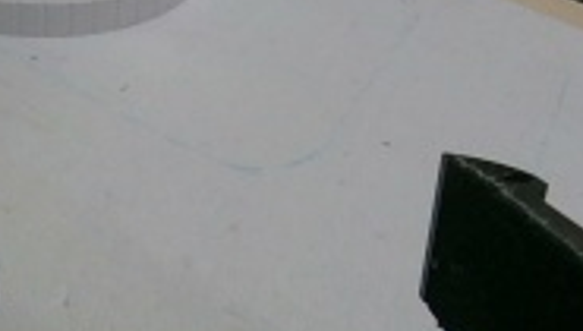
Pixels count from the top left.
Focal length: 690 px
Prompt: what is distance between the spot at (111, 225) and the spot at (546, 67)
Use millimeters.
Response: about 221 millimeters

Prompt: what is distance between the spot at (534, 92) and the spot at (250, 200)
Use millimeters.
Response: about 152 millimeters

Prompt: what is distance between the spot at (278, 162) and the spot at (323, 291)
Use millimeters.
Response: about 55 millimeters

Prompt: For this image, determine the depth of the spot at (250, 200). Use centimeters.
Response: about 23 centimeters

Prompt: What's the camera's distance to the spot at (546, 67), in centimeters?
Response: about 34 centimeters

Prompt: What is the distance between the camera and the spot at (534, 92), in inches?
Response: about 13 inches

